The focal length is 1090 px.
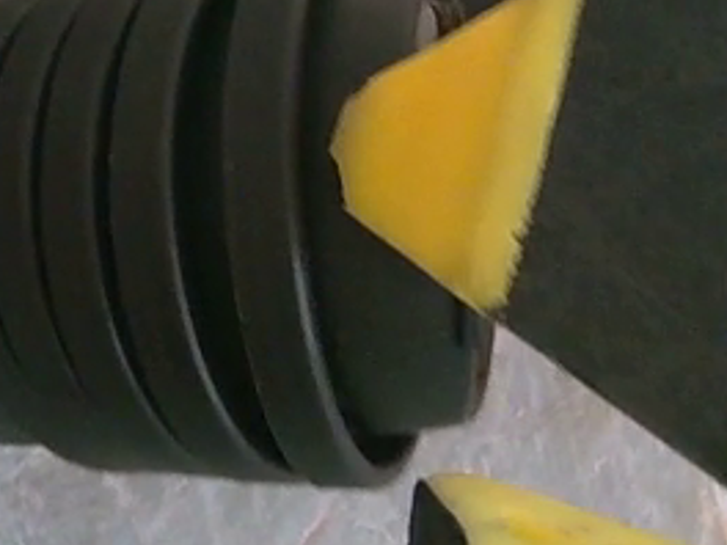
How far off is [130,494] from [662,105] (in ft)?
0.537

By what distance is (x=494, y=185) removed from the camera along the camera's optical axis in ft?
0.359

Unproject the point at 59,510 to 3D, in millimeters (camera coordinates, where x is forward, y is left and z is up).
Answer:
(215, 60, -47)

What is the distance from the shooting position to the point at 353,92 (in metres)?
0.144

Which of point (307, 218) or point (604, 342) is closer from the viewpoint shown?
point (604, 342)

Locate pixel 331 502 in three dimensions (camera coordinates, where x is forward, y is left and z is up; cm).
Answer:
(30.1, 0.9, -6.1)

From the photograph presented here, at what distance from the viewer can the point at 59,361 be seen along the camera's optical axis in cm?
15.9

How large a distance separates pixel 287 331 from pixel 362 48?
0.129 ft

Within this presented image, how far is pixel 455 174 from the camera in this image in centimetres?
11.6

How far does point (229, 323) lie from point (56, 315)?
27 mm

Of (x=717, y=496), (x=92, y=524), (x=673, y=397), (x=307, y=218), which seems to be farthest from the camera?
(x=717, y=496)

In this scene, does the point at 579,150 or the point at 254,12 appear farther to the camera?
the point at 254,12

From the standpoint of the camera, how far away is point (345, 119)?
139mm

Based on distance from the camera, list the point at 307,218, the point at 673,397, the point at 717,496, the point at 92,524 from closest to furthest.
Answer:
the point at 673,397 < the point at 307,218 < the point at 92,524 < the point at 717,496

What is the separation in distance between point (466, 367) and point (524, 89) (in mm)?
47

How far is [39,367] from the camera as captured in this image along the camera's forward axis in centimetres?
16.1

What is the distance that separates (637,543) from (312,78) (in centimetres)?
8.2

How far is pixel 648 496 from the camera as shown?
52.2 centimetres

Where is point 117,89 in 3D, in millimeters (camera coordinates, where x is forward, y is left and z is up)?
(153, 36, 26)

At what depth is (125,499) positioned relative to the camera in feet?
0.763

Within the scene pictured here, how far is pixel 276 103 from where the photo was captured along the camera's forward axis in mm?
140
